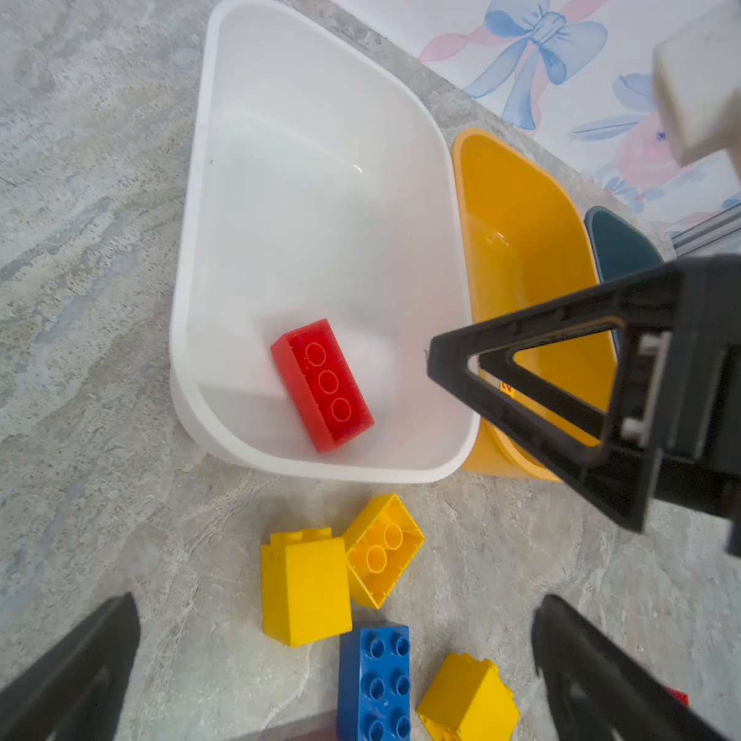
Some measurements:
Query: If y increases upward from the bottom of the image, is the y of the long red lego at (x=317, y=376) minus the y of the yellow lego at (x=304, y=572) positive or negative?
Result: positive
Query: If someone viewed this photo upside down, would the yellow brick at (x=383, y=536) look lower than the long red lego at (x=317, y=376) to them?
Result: no
